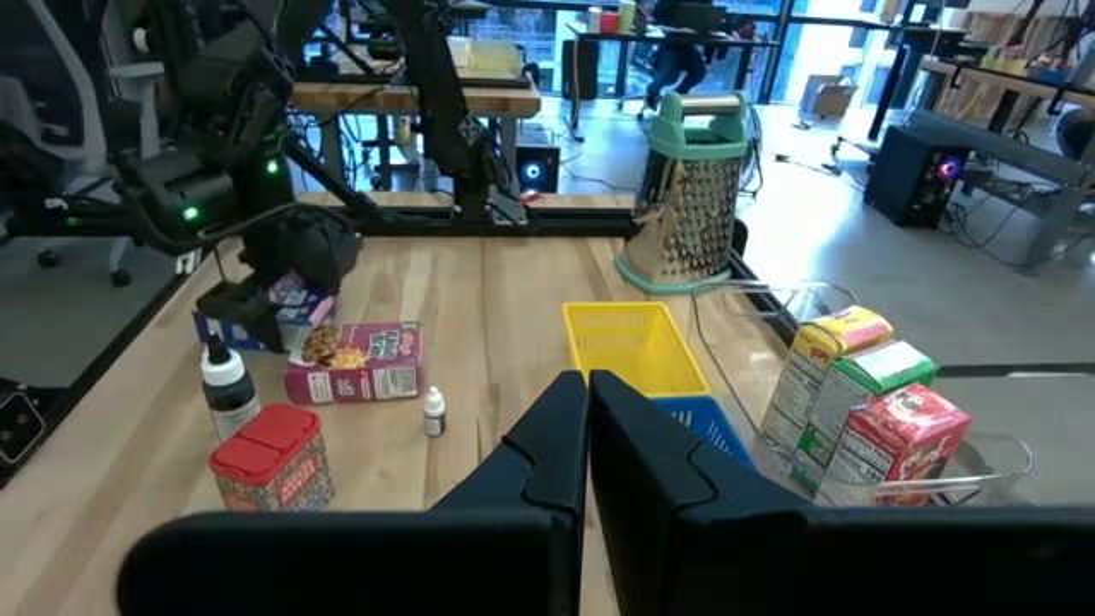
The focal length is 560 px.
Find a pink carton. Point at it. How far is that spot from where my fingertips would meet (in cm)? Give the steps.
Where the fingertips would meet: pixel (596, 404), depth: about 10.9 cm
Pink carton: pixel (355, 361), depth: about 51.2 cm
Forward = object depth - fingertip depth = 51.2 - 10.9 = 40.3 cm
Right of the fingertips: about -18.4 cm
Down from the fingertips: about 3.0 cm
Distance = sqrt(forward^2 + right^2 + down^2) = sqrt(40.3^2 + (-18.4)^2 + 3.0^2) = 44.4 cm
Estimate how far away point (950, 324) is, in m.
2.321
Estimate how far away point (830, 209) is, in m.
3.366
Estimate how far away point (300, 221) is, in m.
0.522
